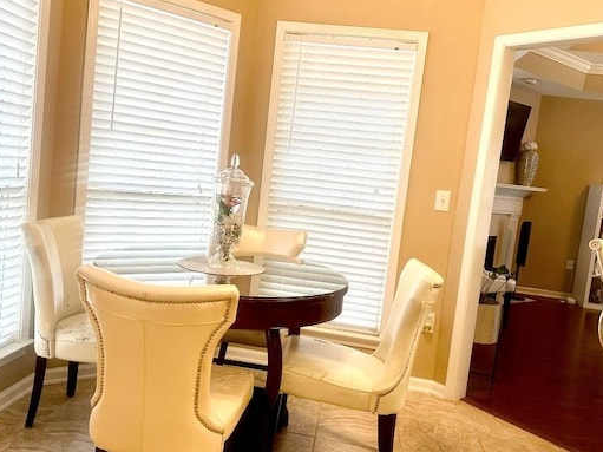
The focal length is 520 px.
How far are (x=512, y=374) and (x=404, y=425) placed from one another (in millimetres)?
1404

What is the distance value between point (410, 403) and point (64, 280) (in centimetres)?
208

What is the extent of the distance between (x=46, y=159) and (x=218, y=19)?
4.44ft

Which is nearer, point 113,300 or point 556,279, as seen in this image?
point 113,300

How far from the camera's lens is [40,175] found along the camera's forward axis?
260 centimetres

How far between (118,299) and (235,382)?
2.19ft

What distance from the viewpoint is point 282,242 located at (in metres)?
3.06

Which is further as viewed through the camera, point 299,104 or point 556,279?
point 556,279

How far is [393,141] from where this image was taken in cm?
329

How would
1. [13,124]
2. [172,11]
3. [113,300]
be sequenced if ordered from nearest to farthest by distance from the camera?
[113,300] → [13,124] → [172,11]

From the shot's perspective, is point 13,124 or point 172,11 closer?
point 13,124

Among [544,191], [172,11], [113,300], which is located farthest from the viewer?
[544,191]

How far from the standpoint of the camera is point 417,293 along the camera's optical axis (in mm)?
2015

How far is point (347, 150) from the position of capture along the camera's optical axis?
3335 millimetres

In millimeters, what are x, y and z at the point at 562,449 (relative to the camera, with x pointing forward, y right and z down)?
(2787, 1355, 1161)

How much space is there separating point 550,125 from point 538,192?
0.86 m

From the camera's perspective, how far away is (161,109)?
3039mm

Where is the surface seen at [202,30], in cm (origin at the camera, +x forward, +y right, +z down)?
(313, -61, -120)

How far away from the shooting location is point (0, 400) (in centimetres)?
246

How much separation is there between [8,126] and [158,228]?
1038 millimetres

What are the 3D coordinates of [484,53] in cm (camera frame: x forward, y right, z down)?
(311, 108, -102)

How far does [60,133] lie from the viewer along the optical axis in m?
2.70

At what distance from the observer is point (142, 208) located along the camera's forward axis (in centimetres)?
304
